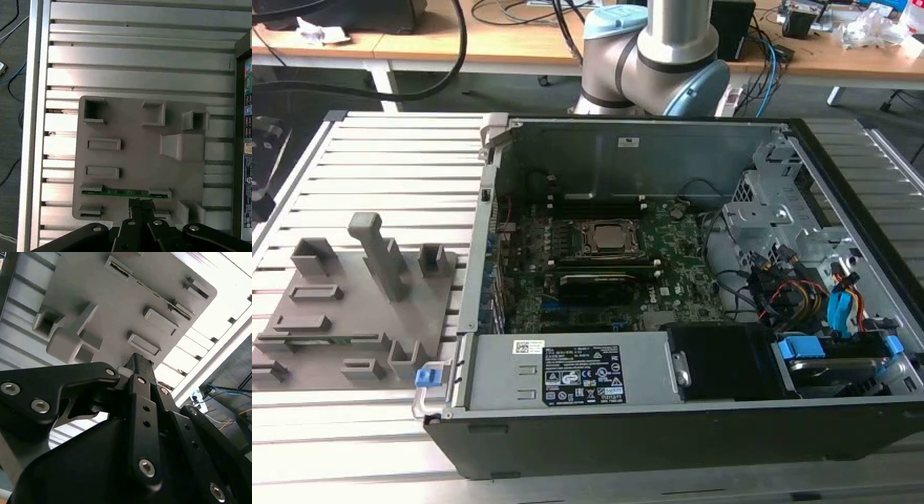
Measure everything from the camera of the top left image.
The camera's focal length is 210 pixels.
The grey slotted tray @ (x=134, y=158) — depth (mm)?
About 348mm
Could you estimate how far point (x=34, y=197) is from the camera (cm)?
About 35.0cm
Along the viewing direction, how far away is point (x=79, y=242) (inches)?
About 3.8in
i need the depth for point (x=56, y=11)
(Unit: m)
About 0.369m
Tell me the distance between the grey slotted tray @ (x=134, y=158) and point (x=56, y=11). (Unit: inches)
About 11.5in
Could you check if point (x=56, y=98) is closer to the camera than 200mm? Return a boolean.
False
